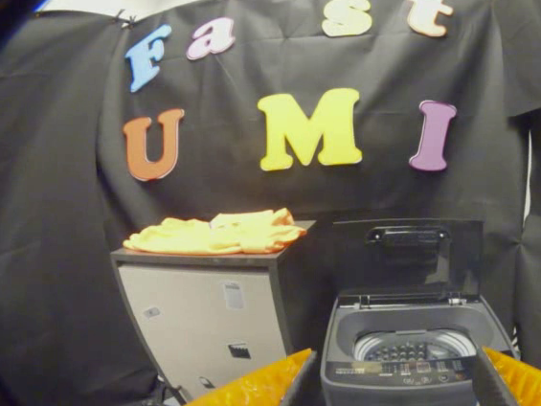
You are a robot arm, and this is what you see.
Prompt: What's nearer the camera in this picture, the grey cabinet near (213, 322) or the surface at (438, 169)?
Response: the grey cabinet near (213, 322)

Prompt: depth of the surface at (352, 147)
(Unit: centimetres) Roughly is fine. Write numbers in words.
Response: one hundred seven centimetres

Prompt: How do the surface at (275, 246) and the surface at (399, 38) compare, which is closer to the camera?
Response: the surface at (275, 246)

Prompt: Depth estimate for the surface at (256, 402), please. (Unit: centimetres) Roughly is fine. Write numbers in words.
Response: nine centimetres

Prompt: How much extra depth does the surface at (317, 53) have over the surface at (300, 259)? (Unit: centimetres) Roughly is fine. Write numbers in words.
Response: forty-eight centimetres

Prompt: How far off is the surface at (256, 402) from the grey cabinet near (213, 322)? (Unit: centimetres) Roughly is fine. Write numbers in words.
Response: forty-seven centimetres

